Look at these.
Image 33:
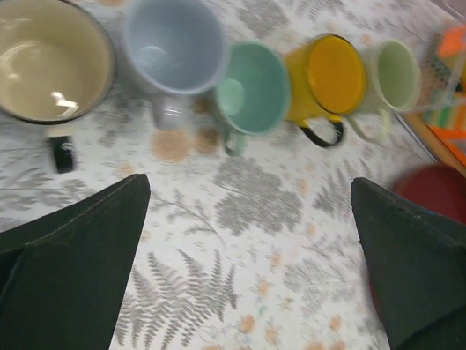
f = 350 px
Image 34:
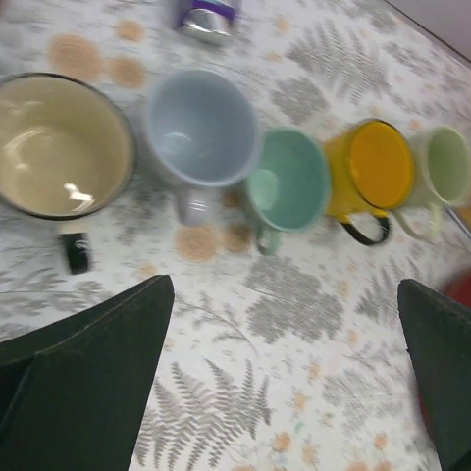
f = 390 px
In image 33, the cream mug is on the right.
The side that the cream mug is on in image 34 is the right.
